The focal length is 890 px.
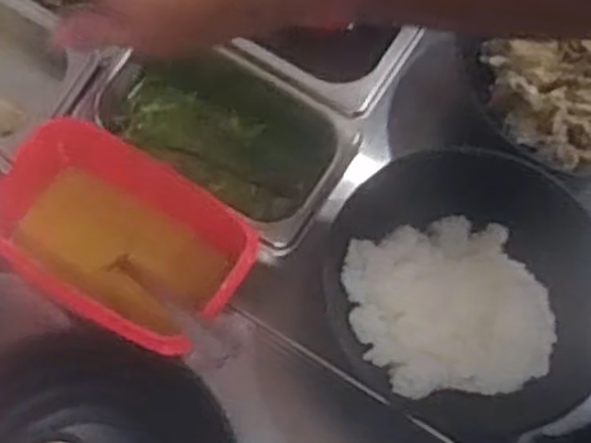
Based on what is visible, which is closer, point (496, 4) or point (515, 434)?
point (496, 4)

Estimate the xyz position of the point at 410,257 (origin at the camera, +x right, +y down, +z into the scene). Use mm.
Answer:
(74, 24, 581)

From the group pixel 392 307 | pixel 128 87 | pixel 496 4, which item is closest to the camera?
pixel 496 4

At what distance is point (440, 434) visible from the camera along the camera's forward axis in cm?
60.3

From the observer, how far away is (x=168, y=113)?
0.629 m

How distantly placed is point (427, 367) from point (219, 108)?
230 millimetres

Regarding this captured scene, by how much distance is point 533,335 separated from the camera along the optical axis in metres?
0.573

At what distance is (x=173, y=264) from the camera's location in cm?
58.6

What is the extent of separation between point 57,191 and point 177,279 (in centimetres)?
9.9

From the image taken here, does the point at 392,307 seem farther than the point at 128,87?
No

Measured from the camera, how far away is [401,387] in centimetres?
55.4

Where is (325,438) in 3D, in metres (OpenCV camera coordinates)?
(0.020, 0.146, 0.597)

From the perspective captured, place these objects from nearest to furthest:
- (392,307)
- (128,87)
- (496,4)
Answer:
1. (496,4)
2. (392,307)
3. (128,87)

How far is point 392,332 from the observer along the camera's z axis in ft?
1.854

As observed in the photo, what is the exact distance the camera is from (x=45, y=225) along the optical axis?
1.904 ft

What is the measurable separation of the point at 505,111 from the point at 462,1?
189mm

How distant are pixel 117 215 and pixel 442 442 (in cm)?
26.5

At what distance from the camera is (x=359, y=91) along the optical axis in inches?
23.90

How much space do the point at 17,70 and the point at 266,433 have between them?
31.4 centimetres

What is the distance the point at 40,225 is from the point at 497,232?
302mm

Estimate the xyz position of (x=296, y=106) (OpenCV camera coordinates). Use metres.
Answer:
(0.000, -0.078, 0.613)

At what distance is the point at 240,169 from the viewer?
606 mm
